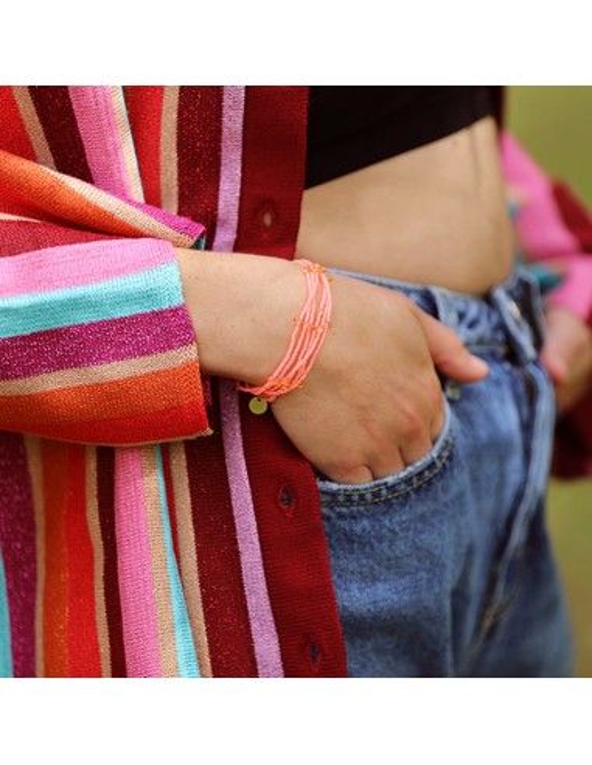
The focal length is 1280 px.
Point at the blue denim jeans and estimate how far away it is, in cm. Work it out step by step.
Pixel: (459, 516)
Edges: (431, 675), (518, 271)
Apparent span = sqrt((518 - 431)^2 + (675 - 271)^2) = 413 px
Physical span ≈ 21.1 cm
Distance = focal length * physical span / apparent span = 1280 * 21.1 / 413 = 65.4 cm
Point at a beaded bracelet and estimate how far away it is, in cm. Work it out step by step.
Pixel: (299, 341)
Edges: (263, 412), (325, 269)
Apparent span = sqrt((325 - 263)^2 + (412 - 269)^2) = 156 px
Physical span ≈ 6.8 cm
Distance = focal length * physical span / apparent span = 1280 * 6.8 / 156 = 55.8 cm
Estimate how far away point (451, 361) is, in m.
0.620
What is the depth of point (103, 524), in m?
0.582
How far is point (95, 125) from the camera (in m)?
0.553
